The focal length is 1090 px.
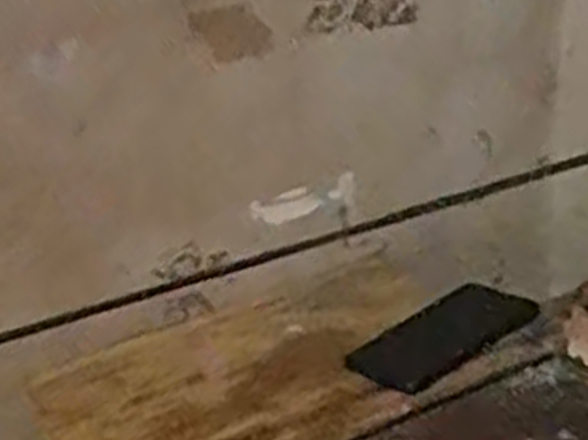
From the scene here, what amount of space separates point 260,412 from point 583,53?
468mm

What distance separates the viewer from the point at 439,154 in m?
1.041

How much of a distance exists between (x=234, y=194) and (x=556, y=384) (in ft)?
1.045

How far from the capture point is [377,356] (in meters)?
0.850

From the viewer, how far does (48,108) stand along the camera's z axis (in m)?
0.847

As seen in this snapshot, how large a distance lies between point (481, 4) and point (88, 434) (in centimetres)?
50.5

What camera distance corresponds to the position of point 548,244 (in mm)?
1080

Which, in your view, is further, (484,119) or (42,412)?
(484,119)

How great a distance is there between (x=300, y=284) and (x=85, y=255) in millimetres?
203

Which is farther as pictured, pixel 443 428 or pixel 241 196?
pixel 241 196

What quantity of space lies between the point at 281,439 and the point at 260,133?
282 mm

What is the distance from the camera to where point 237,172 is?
949 millimetres

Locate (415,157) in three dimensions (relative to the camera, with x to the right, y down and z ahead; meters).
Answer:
(0.116, -0.060, 1.035)

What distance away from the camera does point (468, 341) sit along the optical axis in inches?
34.01

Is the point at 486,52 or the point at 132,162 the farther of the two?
the point at 486,52

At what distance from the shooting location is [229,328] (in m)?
0.944

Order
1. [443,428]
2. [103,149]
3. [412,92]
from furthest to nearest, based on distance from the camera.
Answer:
[412,92] > [103,149] > [443,428]

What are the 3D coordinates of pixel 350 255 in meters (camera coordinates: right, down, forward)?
(0.052, 0.033, 1.021)

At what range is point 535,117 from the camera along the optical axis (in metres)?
1.043

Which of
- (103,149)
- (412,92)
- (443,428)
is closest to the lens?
(443,428)

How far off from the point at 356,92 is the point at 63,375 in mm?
353

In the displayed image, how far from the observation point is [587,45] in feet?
3.326

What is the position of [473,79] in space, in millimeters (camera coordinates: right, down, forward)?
(167, -132, 1012)
